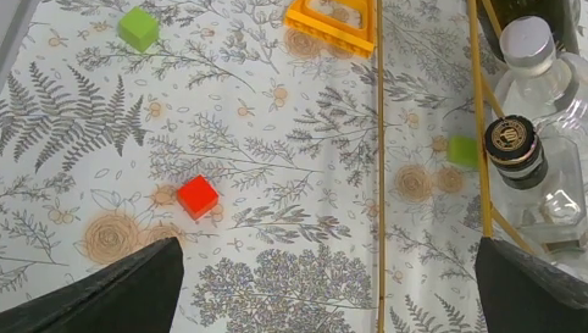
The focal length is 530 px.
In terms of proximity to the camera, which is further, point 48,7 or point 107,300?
point 48,7

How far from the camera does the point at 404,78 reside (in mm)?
553

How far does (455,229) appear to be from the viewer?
1.654 feet

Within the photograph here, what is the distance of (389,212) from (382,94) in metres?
0.12

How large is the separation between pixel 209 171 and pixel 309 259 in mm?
119

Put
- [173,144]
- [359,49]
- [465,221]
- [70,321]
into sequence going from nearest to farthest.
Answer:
[70,321], [173,144], [465,221], [359,49]

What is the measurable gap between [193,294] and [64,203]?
130 mm

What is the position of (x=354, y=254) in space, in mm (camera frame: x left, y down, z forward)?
(-56, 81, 476)

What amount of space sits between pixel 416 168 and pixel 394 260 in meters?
0.10

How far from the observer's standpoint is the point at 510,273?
118 millimetres

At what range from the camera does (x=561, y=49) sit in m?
0.44

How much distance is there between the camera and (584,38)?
0.63 meters

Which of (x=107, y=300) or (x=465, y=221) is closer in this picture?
(x=107, y=300)

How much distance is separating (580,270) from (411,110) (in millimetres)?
249

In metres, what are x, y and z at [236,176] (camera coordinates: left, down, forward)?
(0.051, 0.009, 0.480)

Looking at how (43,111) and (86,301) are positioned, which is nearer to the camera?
(86,301)

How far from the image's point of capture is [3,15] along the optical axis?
0.50 m

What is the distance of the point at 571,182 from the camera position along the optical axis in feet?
1.07

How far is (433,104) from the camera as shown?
54.9 cm

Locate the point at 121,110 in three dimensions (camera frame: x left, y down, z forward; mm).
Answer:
(152, -49, 480)

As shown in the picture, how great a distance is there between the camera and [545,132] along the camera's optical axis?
394mm

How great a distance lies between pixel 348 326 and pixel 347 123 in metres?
0.20

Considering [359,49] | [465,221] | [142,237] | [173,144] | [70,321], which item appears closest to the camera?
[70,321]
